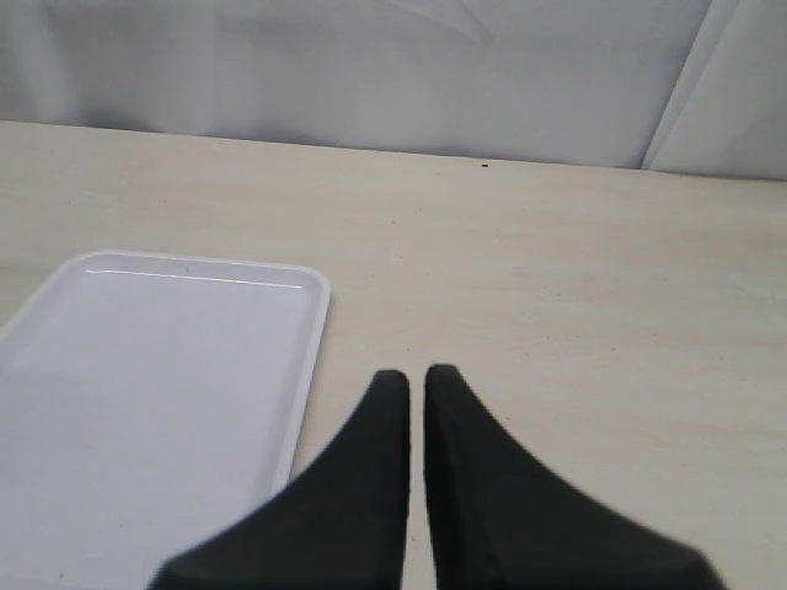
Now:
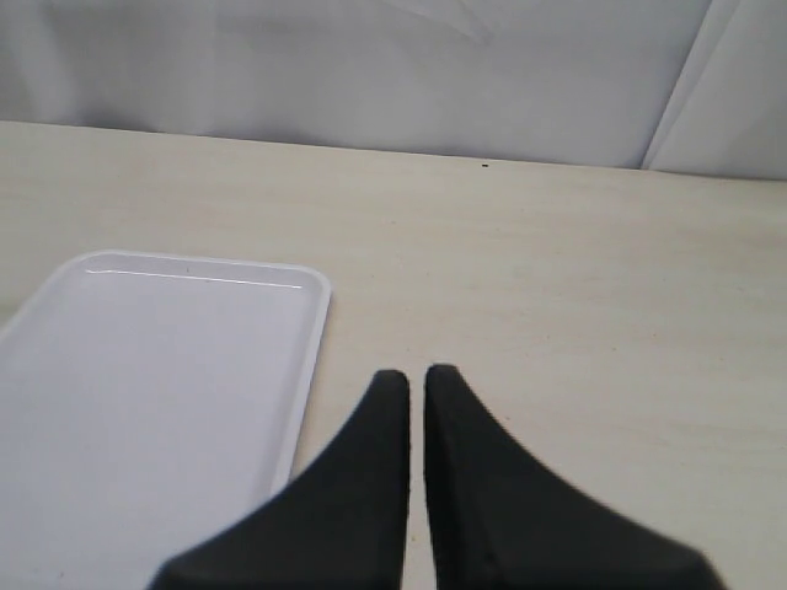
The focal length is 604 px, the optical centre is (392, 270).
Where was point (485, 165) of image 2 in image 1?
[485, 165]
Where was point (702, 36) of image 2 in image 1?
[702, 36]
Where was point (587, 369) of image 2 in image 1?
[587, 369]
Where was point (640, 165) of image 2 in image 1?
[640, 165]
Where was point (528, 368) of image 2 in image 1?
[528, 368]
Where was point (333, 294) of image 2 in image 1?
[333, 294]
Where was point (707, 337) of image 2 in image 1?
[708, 337]
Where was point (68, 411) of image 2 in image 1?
[66, 411]
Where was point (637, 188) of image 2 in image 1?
[637, 189]
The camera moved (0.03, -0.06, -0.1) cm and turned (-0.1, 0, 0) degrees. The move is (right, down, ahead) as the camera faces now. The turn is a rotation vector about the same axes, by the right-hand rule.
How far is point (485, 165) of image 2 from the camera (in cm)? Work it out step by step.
Match in image 1: (485, 165)
Lens distortion: small
Without the rotation = (485, 165) rotated by (0.1, 0, 0) degrees = (485, 164)
Parallax in y = 164 - 165 = -1 px, too small to triangulate
Estimated depth ≈ 66.2 cm
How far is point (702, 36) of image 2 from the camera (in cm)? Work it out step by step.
Match in image 1: (702, 36)
Lens distortion: small
Without the rotation = (702, 36) rotated by (0.1, 0, 0) degrees = (702, 35)
Parallax in y = 35 - 36 = -1 px, too small to triangulate
Estimated depth ≈ 57.0 cm
